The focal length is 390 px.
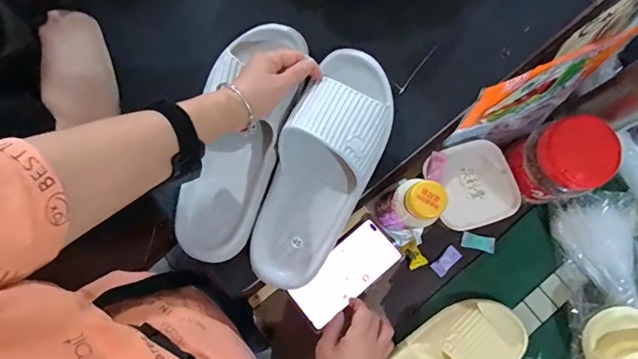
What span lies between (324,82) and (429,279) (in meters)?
0.314

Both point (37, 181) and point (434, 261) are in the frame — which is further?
point (434, 261)

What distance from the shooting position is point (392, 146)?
19.02 inches

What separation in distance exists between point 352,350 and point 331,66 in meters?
0.343

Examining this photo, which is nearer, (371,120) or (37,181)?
(37,181)

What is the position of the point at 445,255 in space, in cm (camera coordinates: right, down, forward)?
(18.2, 10.9, 56.2)

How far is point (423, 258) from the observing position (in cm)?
55.9

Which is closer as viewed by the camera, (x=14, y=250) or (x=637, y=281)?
(x=14, y=250)

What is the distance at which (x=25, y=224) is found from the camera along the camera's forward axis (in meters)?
0.234

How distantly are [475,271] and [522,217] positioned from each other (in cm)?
10.5

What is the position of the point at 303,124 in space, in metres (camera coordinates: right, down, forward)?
(-0.017, -0.058, 0.414)

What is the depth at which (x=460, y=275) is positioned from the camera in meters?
0.558

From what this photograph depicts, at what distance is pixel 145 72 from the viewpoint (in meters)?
0.507

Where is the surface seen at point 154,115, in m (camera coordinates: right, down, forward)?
(-0.140, -0.055, 0.332)

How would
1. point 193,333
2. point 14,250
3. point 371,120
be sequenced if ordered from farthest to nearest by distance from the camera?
point 371,120, point 193,333, point 14,250

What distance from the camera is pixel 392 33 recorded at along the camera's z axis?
51.0 centimetres

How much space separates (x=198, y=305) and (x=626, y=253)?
555mm

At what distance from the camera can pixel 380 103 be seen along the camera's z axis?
462mm

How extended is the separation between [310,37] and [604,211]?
0.463 m

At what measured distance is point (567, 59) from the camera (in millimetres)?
383

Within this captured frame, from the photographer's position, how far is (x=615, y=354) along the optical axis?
49.0cm

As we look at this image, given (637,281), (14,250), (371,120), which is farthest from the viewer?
(637,281)

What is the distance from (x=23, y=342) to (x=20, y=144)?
11.9cm
